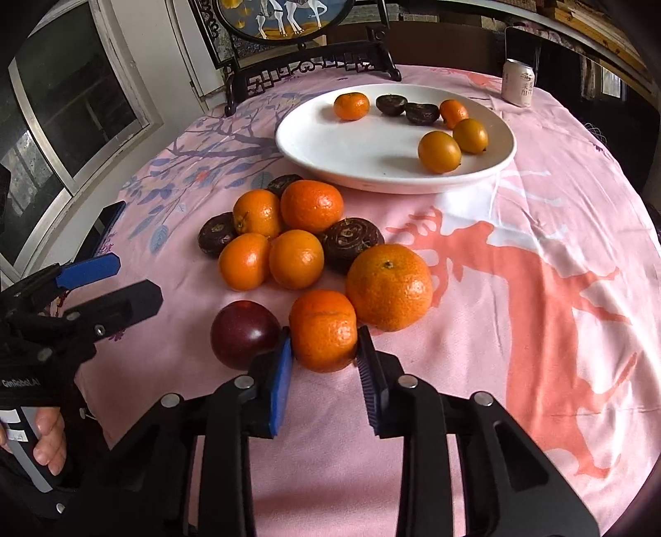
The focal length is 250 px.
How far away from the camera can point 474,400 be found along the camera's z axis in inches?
2.55

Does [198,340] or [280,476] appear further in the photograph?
[198,340]

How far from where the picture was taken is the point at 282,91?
1.535ft

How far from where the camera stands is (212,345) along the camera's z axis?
0.403 ft

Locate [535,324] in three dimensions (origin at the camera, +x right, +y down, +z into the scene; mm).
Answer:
(127, 34, 114)

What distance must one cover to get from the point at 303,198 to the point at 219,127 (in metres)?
0.404

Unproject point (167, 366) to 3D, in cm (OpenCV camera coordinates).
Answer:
(-11.2, 6.8, 14.4)

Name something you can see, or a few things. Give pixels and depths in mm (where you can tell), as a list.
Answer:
- small orange (324, 328): 108 mm
- cloth-covered table (537, 371)
- dark red plum (244, 332): 118 mm
- white plate (330, 144): 255 mm
- drink can (518, 83)

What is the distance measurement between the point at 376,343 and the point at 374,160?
17.0 cm

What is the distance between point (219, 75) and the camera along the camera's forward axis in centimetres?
112.6

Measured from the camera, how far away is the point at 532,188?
173 millimetres

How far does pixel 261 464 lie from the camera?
10.2cm

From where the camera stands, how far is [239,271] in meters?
0.152

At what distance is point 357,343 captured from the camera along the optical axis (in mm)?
112

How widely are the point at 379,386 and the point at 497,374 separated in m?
0.084

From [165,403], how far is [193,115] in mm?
1591

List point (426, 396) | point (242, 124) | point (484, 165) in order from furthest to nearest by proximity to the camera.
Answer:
point (242, 124) > point (484, 165) > point (426, 396)

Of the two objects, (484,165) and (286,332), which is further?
(484,165)
